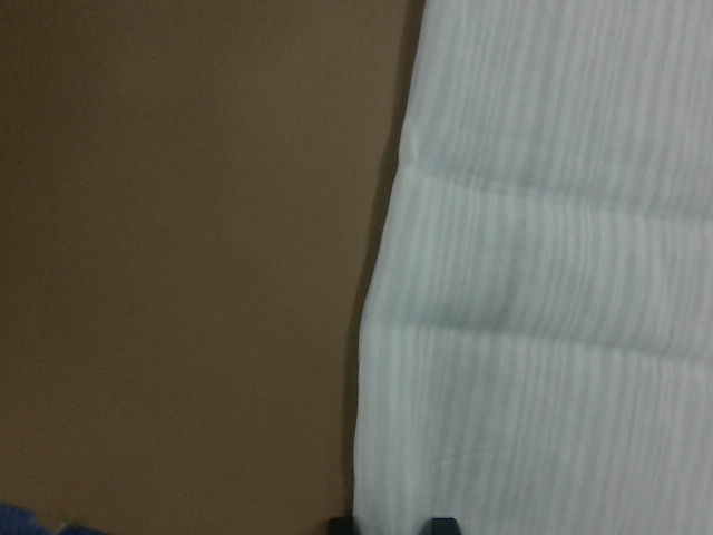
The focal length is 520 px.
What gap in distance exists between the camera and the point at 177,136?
0.483ft

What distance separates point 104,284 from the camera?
146mm

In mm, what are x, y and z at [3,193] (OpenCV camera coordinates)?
(-99, -22, 144)

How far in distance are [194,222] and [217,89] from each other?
0.126 feet

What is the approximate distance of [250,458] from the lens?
0.148 m

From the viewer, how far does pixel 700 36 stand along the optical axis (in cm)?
15.6

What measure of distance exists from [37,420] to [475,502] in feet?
0.412

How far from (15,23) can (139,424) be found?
4.66 inches

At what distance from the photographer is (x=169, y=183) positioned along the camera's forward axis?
0.147 metres

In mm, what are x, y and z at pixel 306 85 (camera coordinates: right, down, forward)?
(-14, -53, 149)

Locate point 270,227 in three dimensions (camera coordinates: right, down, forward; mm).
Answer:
(-25, -12, 148)

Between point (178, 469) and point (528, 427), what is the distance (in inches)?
3.95

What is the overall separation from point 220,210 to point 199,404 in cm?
5.5

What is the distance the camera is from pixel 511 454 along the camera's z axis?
148 mm

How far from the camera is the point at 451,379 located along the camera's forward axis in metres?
0.148

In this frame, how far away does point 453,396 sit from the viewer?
0.484ft

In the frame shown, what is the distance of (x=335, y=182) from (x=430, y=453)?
8.2 centimetres

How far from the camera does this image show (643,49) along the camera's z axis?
0.155 metres
